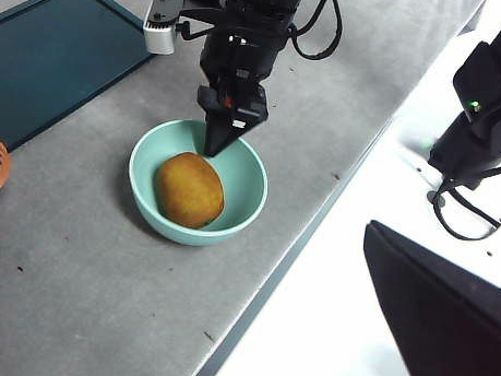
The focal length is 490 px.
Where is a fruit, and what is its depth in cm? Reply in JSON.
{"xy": [190, 188], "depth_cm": 42.5}
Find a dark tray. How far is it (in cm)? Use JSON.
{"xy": [25, 67], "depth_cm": 54.0}
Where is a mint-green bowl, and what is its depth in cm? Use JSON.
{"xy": [238, 166], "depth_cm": 45.9}
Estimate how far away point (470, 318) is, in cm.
8.2
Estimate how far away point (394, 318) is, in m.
0.107
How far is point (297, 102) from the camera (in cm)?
58.6
